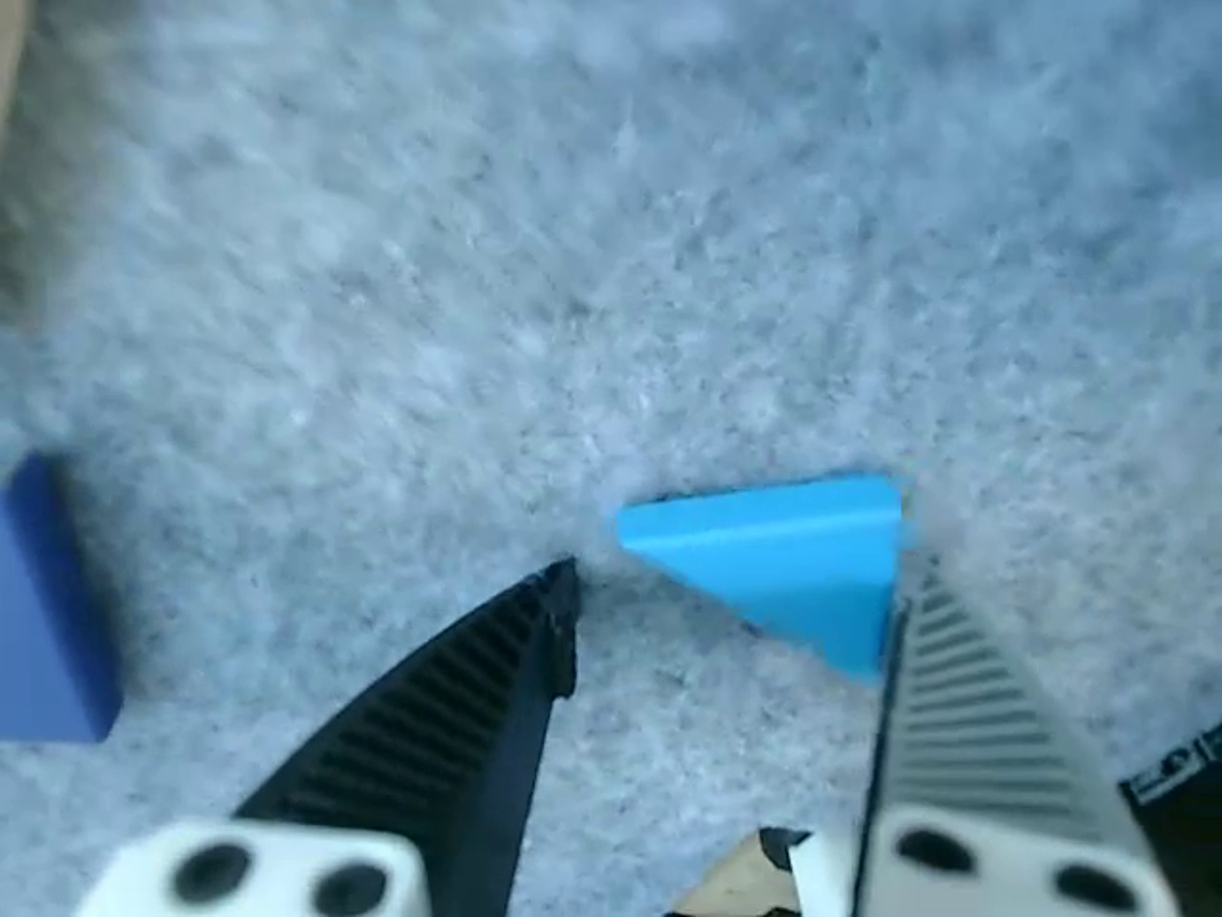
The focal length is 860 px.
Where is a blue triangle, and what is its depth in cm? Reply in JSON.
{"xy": [799, 554], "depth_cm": 10.9}
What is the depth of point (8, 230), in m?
0.09
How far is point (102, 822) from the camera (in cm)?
14.7
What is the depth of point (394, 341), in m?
0.10
